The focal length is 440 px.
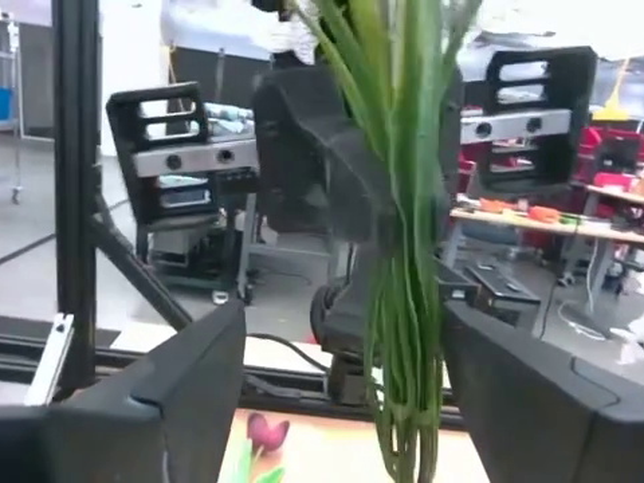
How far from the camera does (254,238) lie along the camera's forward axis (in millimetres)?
2830

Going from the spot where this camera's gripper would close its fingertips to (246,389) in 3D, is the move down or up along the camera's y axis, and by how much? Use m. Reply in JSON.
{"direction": "down", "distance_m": 0.175}

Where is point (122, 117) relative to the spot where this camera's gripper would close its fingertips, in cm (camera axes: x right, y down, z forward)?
(-8.2, -6.7, 5.3)

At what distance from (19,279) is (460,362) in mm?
3176

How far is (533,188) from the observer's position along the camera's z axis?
0.635ft

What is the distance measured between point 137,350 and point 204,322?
0.593 m

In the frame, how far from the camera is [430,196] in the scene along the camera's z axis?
3.92 inches

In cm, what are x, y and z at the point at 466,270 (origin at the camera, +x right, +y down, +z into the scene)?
(81.1, 16.4, 248.3)

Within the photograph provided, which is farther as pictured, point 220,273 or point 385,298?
point 220,273

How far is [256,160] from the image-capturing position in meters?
0.158

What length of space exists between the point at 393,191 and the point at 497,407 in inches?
1.94

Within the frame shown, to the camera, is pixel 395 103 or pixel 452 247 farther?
pixel 452 247

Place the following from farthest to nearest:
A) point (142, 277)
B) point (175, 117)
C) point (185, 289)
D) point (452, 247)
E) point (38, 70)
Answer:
point (38, 70), point (452, 247), point (185, 289), point (142, 277), point (175, 117)

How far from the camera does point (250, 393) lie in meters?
0.560

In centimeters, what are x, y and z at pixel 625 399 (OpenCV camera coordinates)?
(4.4, 2.3, 6.4)

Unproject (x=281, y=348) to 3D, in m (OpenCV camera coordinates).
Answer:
(-0.068, 0.176, 0.712)

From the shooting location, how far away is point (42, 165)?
4.560 metres

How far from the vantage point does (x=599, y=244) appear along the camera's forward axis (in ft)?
11.097

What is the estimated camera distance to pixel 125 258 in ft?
1.646

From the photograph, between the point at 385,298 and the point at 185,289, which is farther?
the point at 185,289

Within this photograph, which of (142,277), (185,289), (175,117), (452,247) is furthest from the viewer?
(452,247)

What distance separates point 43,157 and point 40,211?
3.802ft

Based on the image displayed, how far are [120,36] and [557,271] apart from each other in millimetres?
5144

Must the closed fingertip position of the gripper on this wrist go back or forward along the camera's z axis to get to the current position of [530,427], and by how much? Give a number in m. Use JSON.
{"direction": "back", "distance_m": 0.039}

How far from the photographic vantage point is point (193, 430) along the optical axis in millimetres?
68

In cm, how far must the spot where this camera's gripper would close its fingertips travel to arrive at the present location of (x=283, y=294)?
288.3

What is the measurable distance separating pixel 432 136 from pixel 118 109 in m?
0.122
